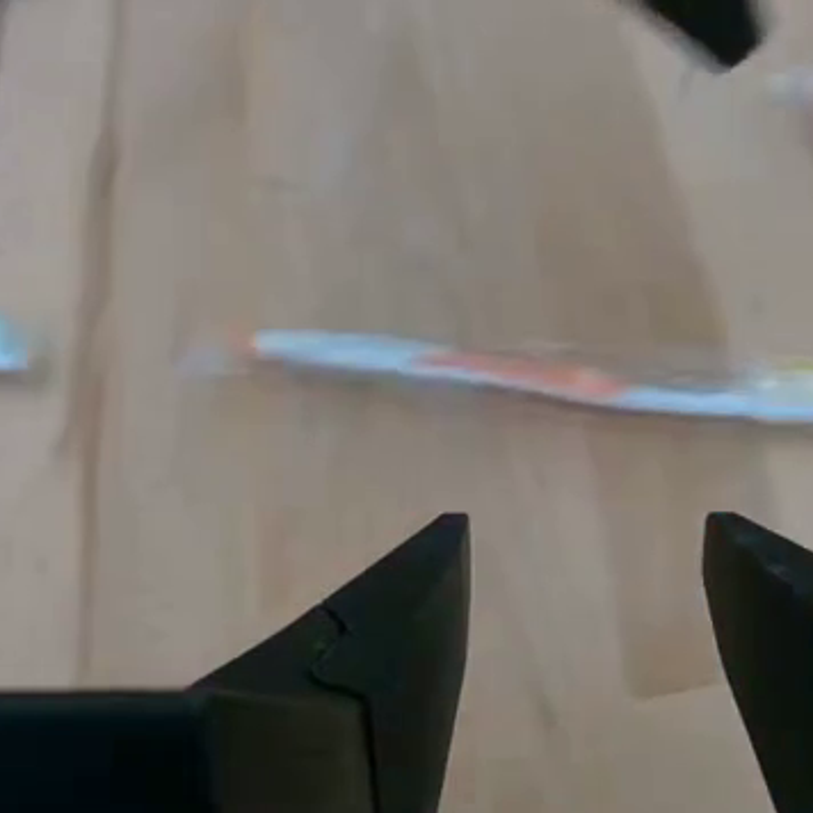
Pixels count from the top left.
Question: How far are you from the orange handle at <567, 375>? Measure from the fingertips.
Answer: 0.109m

